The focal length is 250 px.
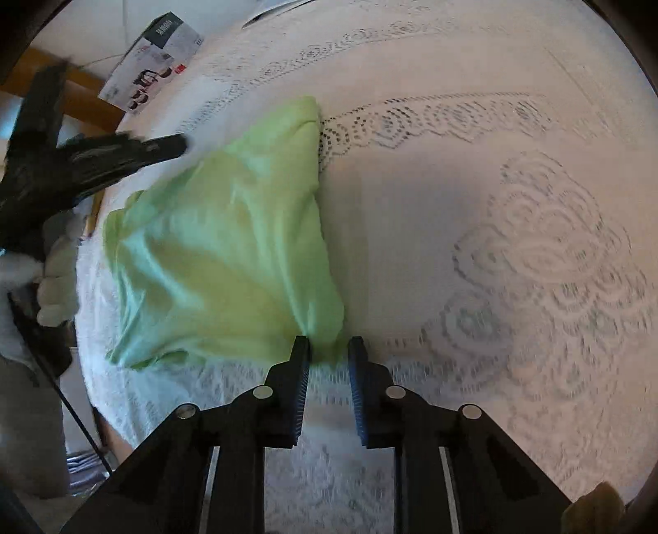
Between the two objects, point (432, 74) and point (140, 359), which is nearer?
point (432, 74)

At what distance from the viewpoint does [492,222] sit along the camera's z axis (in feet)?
0.33

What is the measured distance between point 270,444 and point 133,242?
0.768ft

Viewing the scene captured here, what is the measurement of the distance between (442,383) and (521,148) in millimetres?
133

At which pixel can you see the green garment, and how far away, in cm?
(222,255), 15.3 cm

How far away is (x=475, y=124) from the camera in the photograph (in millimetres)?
107

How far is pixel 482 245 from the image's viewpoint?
0.10m

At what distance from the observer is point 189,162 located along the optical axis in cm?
21.2

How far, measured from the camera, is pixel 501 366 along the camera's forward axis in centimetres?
9.4

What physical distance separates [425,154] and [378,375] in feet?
0.37

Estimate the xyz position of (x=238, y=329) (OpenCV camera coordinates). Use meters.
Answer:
(-0.053, 0.030, 0.144)

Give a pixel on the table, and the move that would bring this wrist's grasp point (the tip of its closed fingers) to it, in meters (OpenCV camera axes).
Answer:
(514, 123), offset (0.109, -0.127, -0.033)

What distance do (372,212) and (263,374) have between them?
0.372ft

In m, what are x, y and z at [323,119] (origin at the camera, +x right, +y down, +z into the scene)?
(-0.002, -0.108, 0.148)

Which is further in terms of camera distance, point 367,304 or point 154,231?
point 154,231

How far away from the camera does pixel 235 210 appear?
5.93 inches

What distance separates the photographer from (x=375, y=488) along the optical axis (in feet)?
0.35

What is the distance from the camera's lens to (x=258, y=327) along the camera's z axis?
0.459ft

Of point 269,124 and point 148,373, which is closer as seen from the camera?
point 269,124
